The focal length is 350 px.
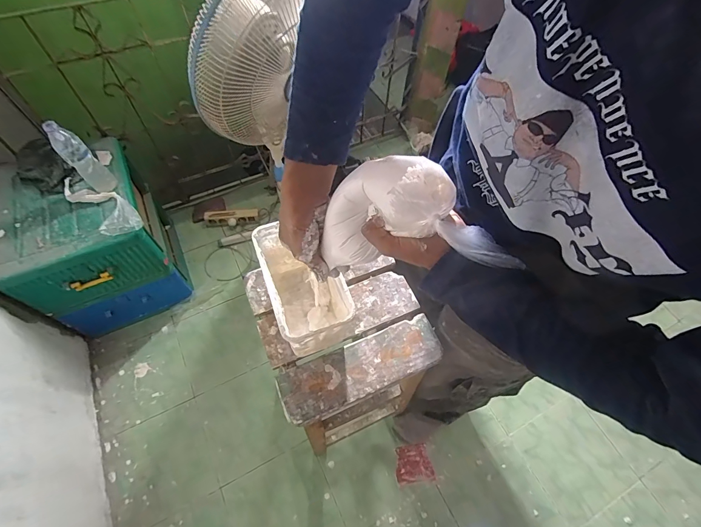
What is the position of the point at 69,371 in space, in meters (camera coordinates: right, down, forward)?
(-0.894, 0.344, 1.111)

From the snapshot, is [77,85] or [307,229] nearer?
[307,229]

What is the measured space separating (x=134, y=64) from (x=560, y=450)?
1844mm

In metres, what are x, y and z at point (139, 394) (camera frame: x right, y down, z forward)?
(-0.724, 0.448, 1.198)

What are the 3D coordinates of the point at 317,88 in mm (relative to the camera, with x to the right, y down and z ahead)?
(-36, -190, 381)

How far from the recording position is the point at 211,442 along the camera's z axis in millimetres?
1149

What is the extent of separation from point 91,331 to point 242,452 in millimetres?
670

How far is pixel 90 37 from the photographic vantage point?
952 mm

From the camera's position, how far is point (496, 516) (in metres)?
1.081

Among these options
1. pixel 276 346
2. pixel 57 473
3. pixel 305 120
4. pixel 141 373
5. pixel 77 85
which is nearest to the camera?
pixel 305 120

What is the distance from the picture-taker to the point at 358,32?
35.9 cm

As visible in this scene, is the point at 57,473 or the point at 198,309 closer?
the point at 57,473

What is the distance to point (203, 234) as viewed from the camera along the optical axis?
5.009ft

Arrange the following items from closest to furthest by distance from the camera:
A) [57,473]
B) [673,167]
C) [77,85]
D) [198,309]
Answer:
[673,167], [57,473], [77,85], [198,309]

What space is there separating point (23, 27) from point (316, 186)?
101.0 cm

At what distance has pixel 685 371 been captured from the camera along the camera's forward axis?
0.252 meters

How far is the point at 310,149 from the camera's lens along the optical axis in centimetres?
38.2

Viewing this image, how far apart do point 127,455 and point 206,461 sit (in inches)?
9.65

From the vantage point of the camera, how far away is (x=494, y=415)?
4.047 feet

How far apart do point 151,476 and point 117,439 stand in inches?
6.64

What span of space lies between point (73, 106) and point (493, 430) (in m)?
1.706

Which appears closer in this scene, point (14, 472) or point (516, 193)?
point (516, 193)

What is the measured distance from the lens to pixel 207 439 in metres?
1.152
